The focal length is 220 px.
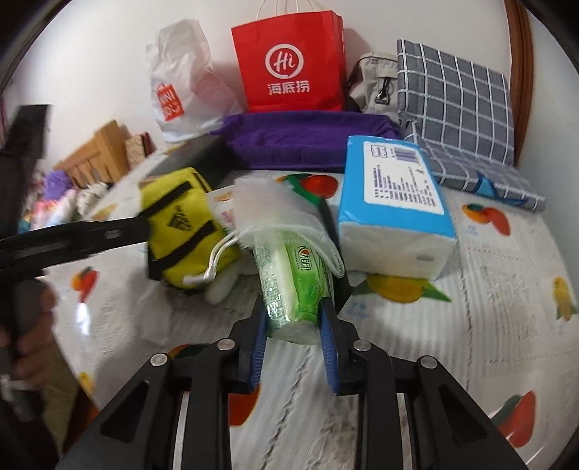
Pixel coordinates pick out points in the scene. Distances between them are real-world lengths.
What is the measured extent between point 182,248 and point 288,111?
40.3cm

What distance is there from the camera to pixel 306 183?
0.278m

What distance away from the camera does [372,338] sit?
5.52 inches

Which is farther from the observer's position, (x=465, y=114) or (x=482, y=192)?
(x=465, y=114)

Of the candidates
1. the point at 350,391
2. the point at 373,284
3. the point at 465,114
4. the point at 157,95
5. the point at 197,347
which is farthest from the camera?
the point at 157,95

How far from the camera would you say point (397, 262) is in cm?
15.9

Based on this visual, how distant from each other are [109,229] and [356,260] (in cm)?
17.9

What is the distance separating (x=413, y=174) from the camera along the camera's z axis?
17.2 centimetres

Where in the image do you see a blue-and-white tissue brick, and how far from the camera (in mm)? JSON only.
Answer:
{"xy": [394, 213], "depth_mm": 141}

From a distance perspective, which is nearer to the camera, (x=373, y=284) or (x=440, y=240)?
(x=440, y=240)

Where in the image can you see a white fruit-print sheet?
(507, 282)

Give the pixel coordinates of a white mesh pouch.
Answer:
(280, 210)

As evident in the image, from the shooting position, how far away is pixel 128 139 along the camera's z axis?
2.321 feet

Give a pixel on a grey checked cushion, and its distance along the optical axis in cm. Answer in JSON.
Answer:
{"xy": [456, 105], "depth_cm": 26.3}

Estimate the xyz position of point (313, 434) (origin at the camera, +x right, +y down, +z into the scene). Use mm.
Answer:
(12, 117, 101)

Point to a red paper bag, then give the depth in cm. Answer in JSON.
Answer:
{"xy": [293, 62], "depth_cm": 34.8}

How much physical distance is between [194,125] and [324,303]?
21.12 inches

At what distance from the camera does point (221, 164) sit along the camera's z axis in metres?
0.295

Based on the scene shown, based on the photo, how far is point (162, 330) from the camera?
0.520ft

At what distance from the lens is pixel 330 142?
0.354 m

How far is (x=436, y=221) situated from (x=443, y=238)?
1.3 centimetres

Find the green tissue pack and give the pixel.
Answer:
[290,286]

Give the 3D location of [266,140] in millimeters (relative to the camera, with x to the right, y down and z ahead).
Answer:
(-53, -200, 387)
